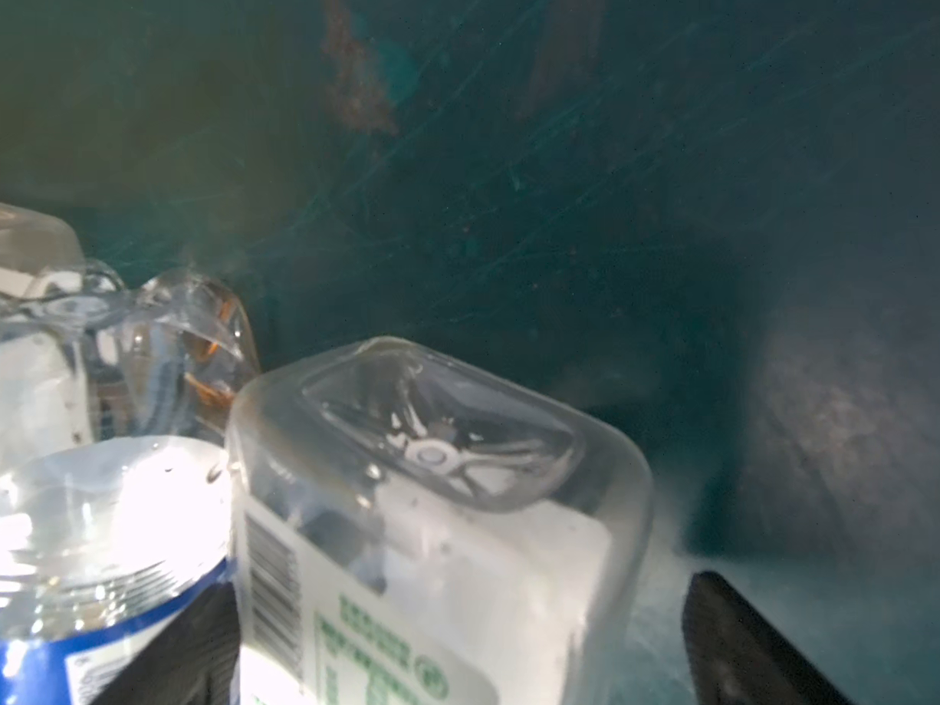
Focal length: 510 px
how much do we translate the arm in the plane at right angles to the fingers to target the bottle at x=44, y=410
Measure in cm. 6.3 cm left, 3.7 cm up.
How far forward is the bottle at x=44, y=410, measured from the fingertips along where the gripper points in cm? 0.6 cm.
